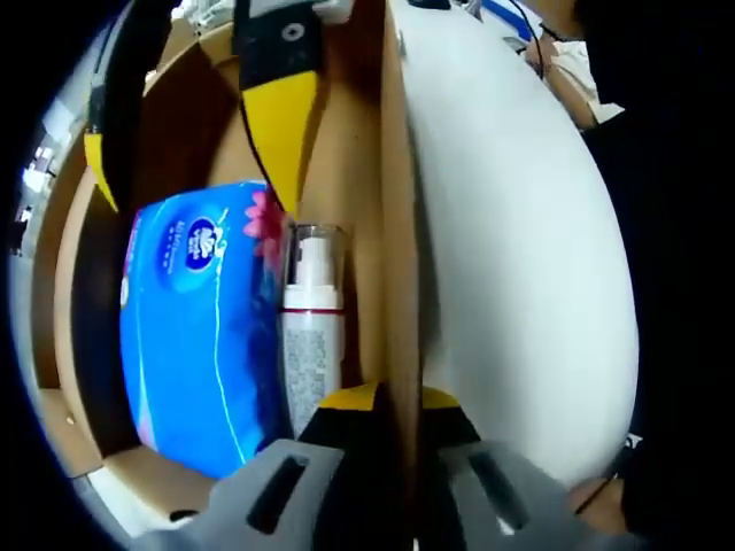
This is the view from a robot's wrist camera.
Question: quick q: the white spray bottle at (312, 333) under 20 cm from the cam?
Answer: Yes

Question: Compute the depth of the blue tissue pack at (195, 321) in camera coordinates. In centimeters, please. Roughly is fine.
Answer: About 7 cm.

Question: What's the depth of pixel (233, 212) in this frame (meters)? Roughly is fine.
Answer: Its depth is about 0.08 m.

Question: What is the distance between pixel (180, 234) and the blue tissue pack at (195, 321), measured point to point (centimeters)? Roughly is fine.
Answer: Straight line: 4 cm.

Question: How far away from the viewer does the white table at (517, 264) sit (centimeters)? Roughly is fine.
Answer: Around 14 cm.

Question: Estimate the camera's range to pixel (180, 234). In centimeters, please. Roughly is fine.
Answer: Pixel (180, 234) sits about 7 cm away.

